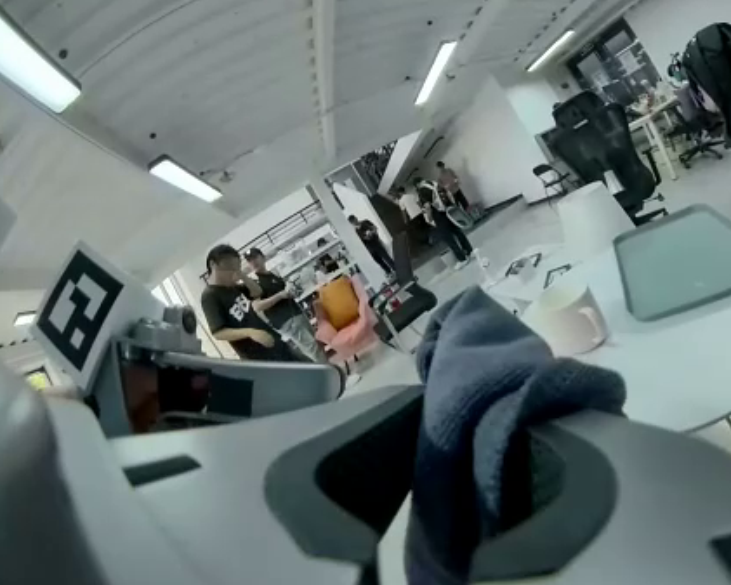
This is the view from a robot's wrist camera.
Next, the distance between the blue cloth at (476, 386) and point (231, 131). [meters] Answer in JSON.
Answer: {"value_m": 3.23}
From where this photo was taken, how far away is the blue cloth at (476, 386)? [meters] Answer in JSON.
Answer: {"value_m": 0.07}
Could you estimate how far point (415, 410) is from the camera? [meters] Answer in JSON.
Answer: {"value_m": 0.09}
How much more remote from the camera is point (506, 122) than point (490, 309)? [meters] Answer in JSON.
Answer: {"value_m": 3.35}
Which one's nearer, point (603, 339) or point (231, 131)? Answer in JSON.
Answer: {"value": "point (603, 339)"}
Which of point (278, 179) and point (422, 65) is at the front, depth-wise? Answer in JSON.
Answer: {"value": "point (422, 65)"}
